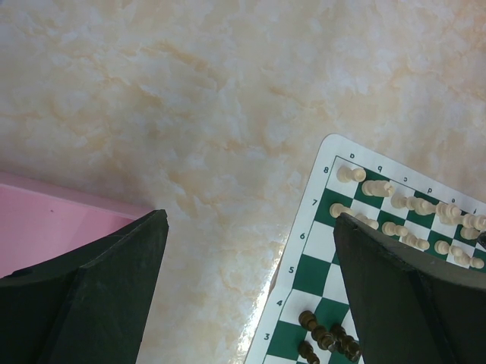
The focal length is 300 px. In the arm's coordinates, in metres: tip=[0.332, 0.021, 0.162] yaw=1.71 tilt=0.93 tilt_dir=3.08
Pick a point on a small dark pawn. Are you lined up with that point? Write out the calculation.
Small dark pawn: at (306, 350)
Going straight down, the gripper lands at: (210, 207)
Error right in the image ≈ 0.098 m
Error up in the image ≈ -0.149 m
Image right, in the arm's axes = (cos(yaw), sin(yaw)) = (cos(1.71), sin(1.71)) = (-0.139, 0.990)
Image up, in the arm's axes = (-sin(yaw), cos(yaw)) = (-0.990, -0.139)
Move = error right · image right + error up · image up = 0.098 · (-0.139, 0.990) + (-0.149) · (-0.990, -0.139) = (0.134, 0.118) m
Goal = tip + move = (0.332, 0.021) + (0.134, 0.118) = (0.466, 0.139) m
Length of the move = √(0.134² + 0.118²) = 0.179 m
Lined up (within 0.02 m)? 0.179 ≥ 0.02, so no
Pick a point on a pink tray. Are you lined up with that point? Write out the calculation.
Pink tray: at (48, 220)
Going straight down, the gripper lands at: (210, 207)
Error right in the image ≈ -0.142 m
Error up in the image ≈ -0.009 m
Image right, in the arm's axes = (cos(yaw), sin(yaw)) = (cos(1.71), sin(1.71)) = (-0.139, 0.990)
Image up, in the arm's axes = (-sin(yaw), cos(yaw)) = (-0.990, -0.139)
Move = error right · image right + error up · image up = -0.142 · (-0.139, 0.990) + (-0.009) · (-0.990, -0.139) = (0.029, -0.139) m
Goal = tip + move = (0.332, 0.021) + (0.029, -0.139) = (0.361, -0.118) m
Length of the move = √(0.029² + (-0.139)²) = 0.142 m
Lined up (within 0.02 m)? 0.142 ≥ 0.02, so no
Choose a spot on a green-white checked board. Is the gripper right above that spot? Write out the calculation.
Green-white checked board: at (309, 283)
Going straight down, the gripper lands at: (210, 207)
Error right in the image ≈ 0.105 m
Error up in the image ≈ -0.082 m
Image right, in the arm's axes = (cos(yaw), sin(yaw)) = (cos(1.71), sin(1.71)) = (-0.139, 0.990)
Image up, in the arm's axes = (-sin(yaw), cos(yaw)) = (-0.990, -0.139)
Move = error right · image right + error up · image up = 0.105 · (-0.139, 0.990) + (-0.082) · (-0.990, -0.139) = (0.067, 0.115) m
Goal = tip + move = (0.332, 0.021) + (0.067, 0.115) = (0.399, 0.136) m
Length of the move = √(0.067² + 0.115²) = 0.133 m
Lined up (within 0.02 m)? 0.133 ≥ 0.02, so no
